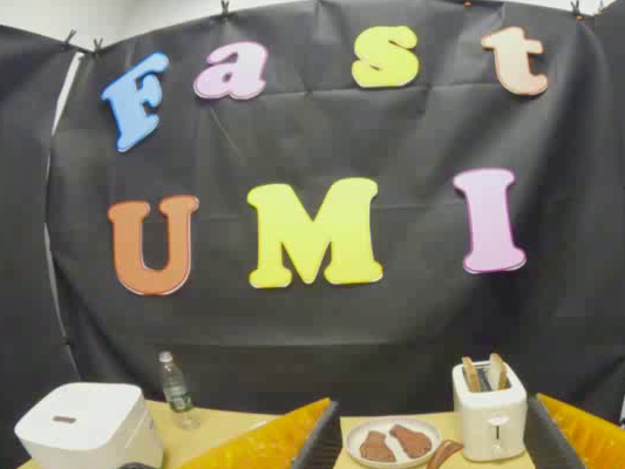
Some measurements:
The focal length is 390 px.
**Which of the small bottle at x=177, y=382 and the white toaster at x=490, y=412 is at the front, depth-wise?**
the white toaster

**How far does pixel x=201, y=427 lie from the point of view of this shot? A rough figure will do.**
82 cm

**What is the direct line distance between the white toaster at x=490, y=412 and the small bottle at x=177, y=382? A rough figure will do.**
71 cm

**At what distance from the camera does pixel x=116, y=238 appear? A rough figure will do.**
103 cm

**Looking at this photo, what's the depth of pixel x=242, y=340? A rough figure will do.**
100 cm

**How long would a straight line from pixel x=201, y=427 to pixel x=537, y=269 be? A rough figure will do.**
101 cm

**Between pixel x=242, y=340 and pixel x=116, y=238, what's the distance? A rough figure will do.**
51 cm

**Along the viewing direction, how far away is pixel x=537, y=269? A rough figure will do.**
86 cm

